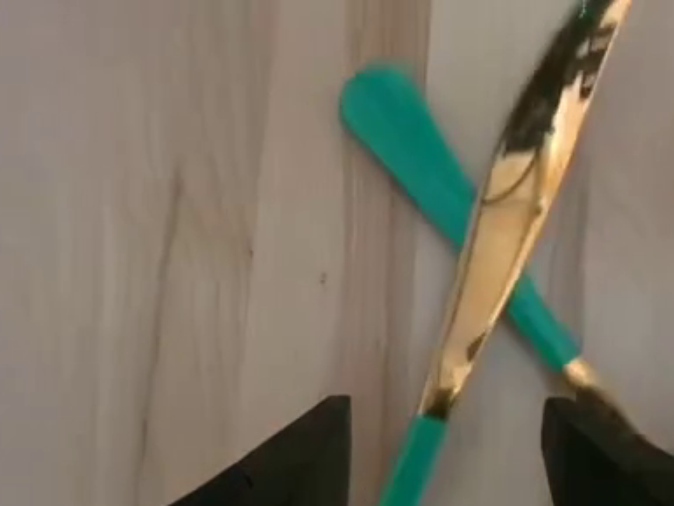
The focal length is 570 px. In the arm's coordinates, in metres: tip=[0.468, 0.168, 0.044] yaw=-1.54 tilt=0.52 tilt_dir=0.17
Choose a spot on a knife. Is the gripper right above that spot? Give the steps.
Knife: pixel (508, 228)
Going straight down, the gripper lands at: (449, 414)
Offset right in the picture ≈ 0.016 m
Offset up in the picture ≈ 0.048 m
Picture right, in the arm's axes = (cos(yaw), sin(yaw)) = (cos(-1.54), sin(-1.54)) = (0.031, -1.000)
Picture up, in the arm's axes = (-sin(yaw), cos(yaw)) = (1.000, 0.031)
Move = offset right · picture right + offset up · picture up = 0.016 · (0.031, -1.000) + 0.048 · (1.000, 0.031) = (0.048, -0.015) m
New position = tip + move = (0.468, 0.168) + (0.048, -0.015) = (0.516, 0.153) m
Distance to move = √(0.048² + (-0.015)²) = 0.050 m
Lined up (within 0.02 m)? 0.050 ≥ 0.02, so no
